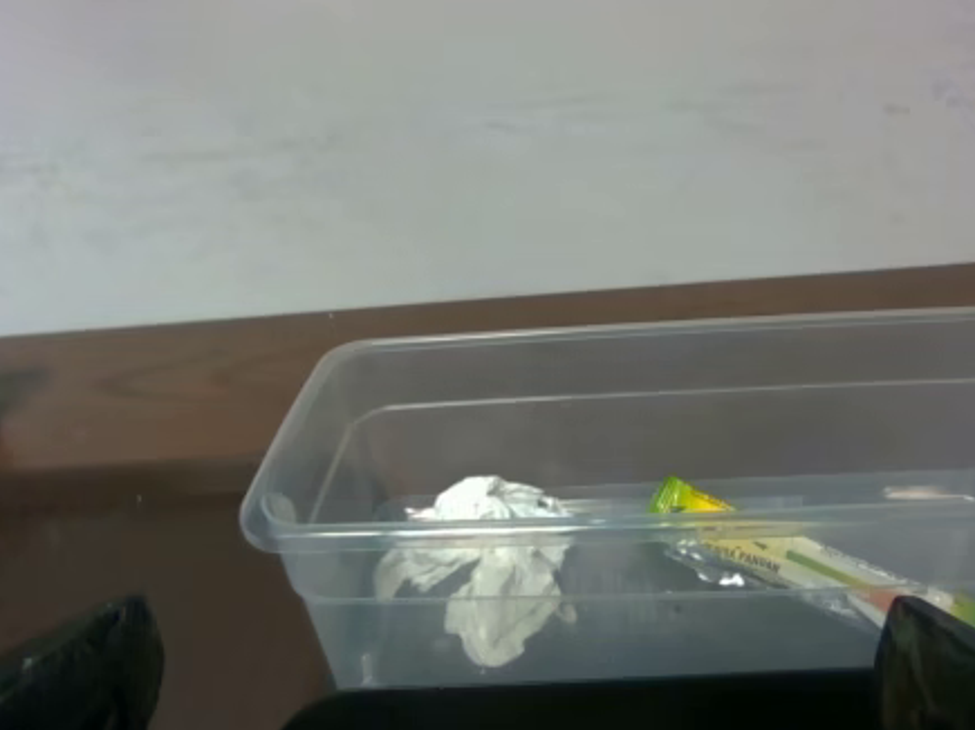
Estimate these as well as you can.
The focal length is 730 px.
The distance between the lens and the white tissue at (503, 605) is 23.1 cm.
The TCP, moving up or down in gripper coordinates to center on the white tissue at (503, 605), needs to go 8.6 cm down.
